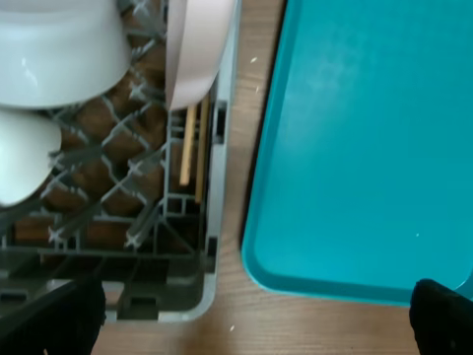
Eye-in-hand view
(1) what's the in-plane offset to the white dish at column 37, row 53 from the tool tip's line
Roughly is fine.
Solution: Roughly 120 mm left and 57 mm up.
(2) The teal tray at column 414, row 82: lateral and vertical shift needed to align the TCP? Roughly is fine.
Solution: 162 mm right and 17 mm up to line up with the teal tray at column 414, row 82.
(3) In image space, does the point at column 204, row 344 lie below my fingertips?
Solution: Yes.
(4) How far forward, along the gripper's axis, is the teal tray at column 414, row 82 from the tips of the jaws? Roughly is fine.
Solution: 270 mm in the pointing direction.
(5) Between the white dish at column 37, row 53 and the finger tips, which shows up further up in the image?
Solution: The white dish at column 37, row 53 is further up in the image.
